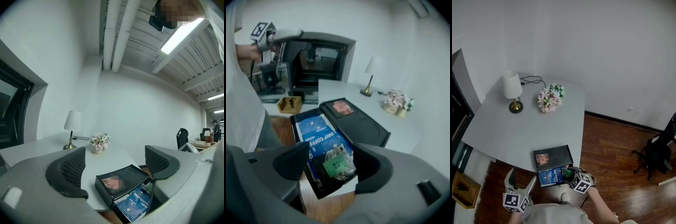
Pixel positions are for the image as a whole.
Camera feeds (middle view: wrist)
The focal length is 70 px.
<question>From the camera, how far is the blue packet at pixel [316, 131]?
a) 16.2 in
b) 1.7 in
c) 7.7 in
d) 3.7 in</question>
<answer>c)</answer>
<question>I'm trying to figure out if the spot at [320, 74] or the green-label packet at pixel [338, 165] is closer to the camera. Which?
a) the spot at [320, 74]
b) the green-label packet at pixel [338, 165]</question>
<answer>b)</answer>
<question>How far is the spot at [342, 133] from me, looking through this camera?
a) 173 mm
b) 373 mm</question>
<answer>a)</answer>
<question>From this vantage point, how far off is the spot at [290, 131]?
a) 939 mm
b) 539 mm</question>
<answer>a)</answer>
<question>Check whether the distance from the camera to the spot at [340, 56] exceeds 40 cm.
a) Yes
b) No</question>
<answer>a)</answer>
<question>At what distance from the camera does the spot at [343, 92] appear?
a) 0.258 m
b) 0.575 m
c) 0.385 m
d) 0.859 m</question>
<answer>b)</answer>
